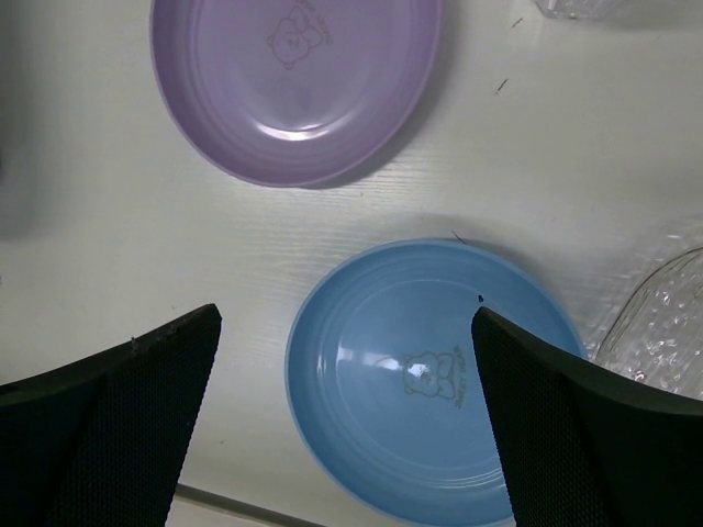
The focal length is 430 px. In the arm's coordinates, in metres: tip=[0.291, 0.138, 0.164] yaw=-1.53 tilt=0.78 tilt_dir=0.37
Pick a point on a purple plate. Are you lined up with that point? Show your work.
Purple plate: at (287, 90)
Going straight down, the gripper lands at: (418, 260)
Offset right in the picture ~ -0.096 m
Offset up in the picture ~ 0.114 m
Picture right, in the arm's axes = (cos(yaw), sin(yaw)) = (cos(-1.53), sin(-1.53)) = (0.041, -0.999)
Picture up, in the arm's axes = (-sin(yaw), cos(yaw)) = (0.999, 0.041)
Move = offset right * picture right + offset up * picture up = -0.096 * (0.041, -0.999) + 0.114 * (0.999, 0.041) = (0.110, 0.101) m
New position = tip + move = (0.291, 0.138) + (0.110, 0.101) = (0.401, 0.239) m
Length of the move = sqrt(0.110**2 + 0.101**2) = 0.149 m
Lined up (within 0.02 m)? 0.149 >= 0.02, so no
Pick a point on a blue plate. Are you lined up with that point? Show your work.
Blue plate: at (387, 401)
Going straight down, the gripper lands at: (418, 260)
Offset right in the picture ~ -0.022 m
Offset up in the picture ~ -0.104 m
Picture right, in the arm's axes = (cos(yaw), sin(yaw)) = (cos(-1.53), sin(-1.53)) = (0.041, -0.999)
Picture up, in the arm's axes = (-sin(yaw), cos(yaw)) = (0.999, 0.041)
Move = offset right * picture right + offset up * picture up = -0.022 * (0.041, -0.999) + (-0.104) * (0.999, 0.041) = (-0.105, 0.018) m
New position = tip + move = (0.291, 0.138) + (-0.105, 0.018) = (0.186, 0.156) m
Length of the move = sqrt((-0.105)**2 + 0.018**2) = 0.107 m
Lined up (within 0.02 m)? 0.107 >= 0.02, so no
